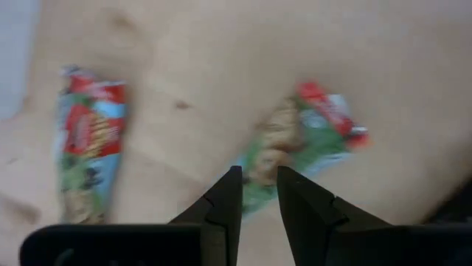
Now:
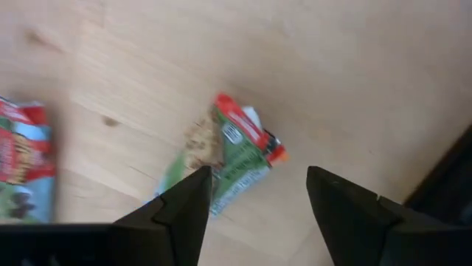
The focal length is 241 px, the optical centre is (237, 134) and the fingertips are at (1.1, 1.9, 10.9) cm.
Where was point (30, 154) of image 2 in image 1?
[106, 130]
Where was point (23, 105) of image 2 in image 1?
[106, 83]
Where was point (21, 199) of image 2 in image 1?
[92, 173]
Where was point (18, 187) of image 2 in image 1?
[92, 161]
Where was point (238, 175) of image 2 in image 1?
[315, 159]
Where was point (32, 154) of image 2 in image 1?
[109, 130]
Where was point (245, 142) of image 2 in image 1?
[325, 128]
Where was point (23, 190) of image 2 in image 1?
[96, 164]
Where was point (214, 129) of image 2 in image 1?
[293, 115]
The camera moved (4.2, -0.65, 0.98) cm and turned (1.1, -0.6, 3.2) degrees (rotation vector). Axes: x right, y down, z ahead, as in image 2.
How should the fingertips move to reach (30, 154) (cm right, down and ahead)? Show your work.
In image 1: (106, 130)
Lens distortion: small
Without the rotation = (106, 130) rotated by (-1.1, 0.6, -3.2) degrees = (109, 142)
Parallax in x = 109 − 30 = 79 px
Pixels from centre = 109 − 237 = -128 px
Depth = (focal length × move right − pixels from centre × move ahead) / parallax = (241 × 4.2 − (-128) × 0.98) / 79 = (1012.2 − (-125.44)) / 79 = 1137.64 / 79 = 14.4 cm
Right of the camera = (x − centre x) × depth / focal length = (30 − 237) × 14.4 / 241 = -12.4 cm
Down from the camera = (y − centre y) × depth / focal length = (154 − 134) × 14.4 / 241 = 1.2 cm
From the fingertips = (right, down, depth) − fingertips = (-12.4, 1.2, 14.4) − (1.1, 1.9, 10.9) = (-13.5, -0.7, 3.5) cm
If I closed now, would that point be between the fingertips? no
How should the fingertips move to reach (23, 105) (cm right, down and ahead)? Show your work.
In image 1: (106, 83)
Lens distortion: small
Without the rotation = (106, 83) rotated by (-1.1, 0.6, -3.2) degrees = (107, 95)
Parallax in x = 107 − 23 = 84 px
Pixels from centre = 107 − 237 = -130 px
Depth = (focal length × move right − pixels from centre × move ahead) / parallax = (241 × 4.2 − (-130) × 0.98) / 84 = (1012.2 − (-127.4)) / 84 = 1139.6 / 84 = 13.6 cm
Right of the camera = (x − centre x) × depth / focal length = (23 − 237) × 13.6 / 241 = -12.1 cm
Down from the camera = (y − centre y) × depth / focal length = (105 − 134) × 13.6 / 241 = -1.6 cm
From the fingertips = (right, down, depth) − fingertips = (-12.1, -1.6, 13.6) − (1.1, 1.9, 10.9) = (-13.2, -3.5, 2.7) cm
If I closed now, would that point be between the fingertips? no
